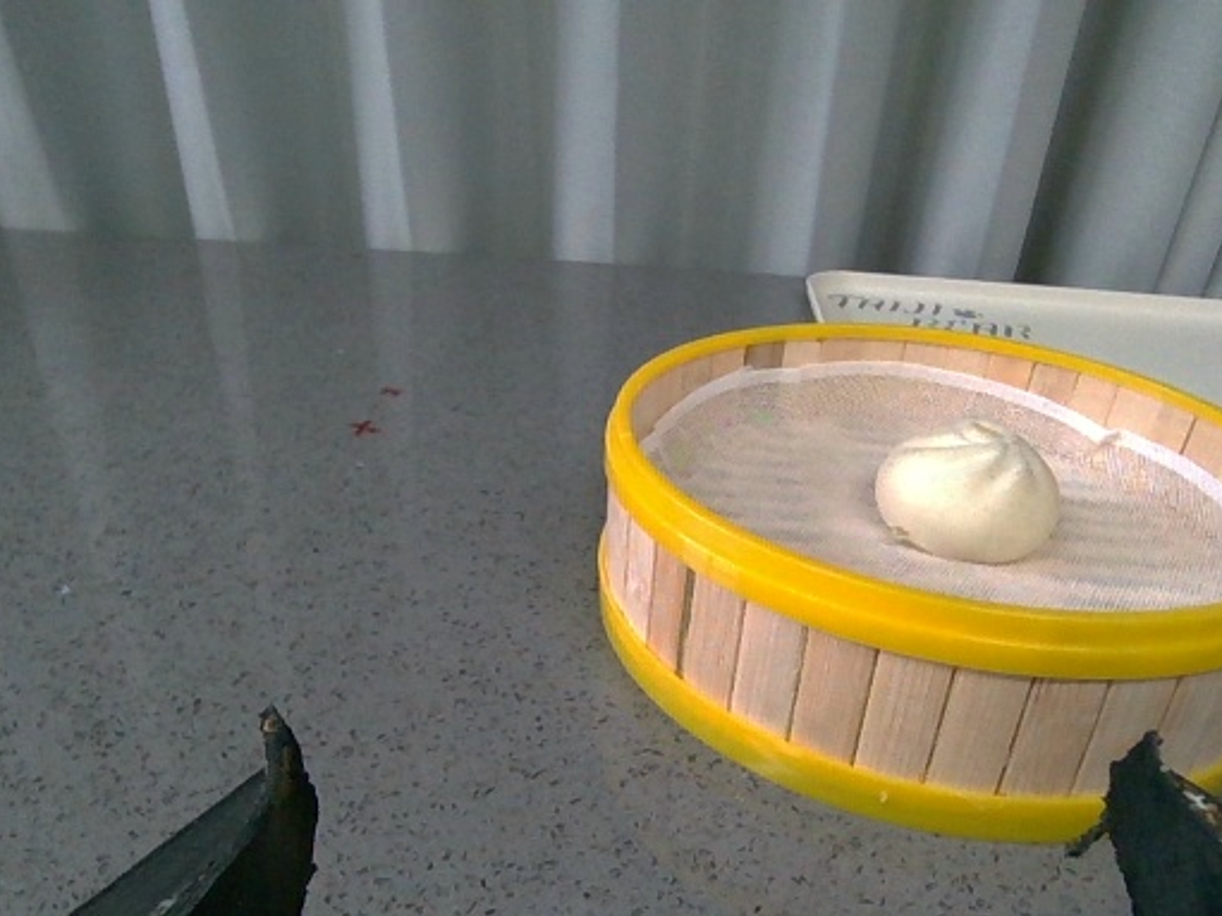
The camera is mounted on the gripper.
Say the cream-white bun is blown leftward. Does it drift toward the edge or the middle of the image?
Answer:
the middle
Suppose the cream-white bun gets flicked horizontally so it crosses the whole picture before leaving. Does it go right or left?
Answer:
left
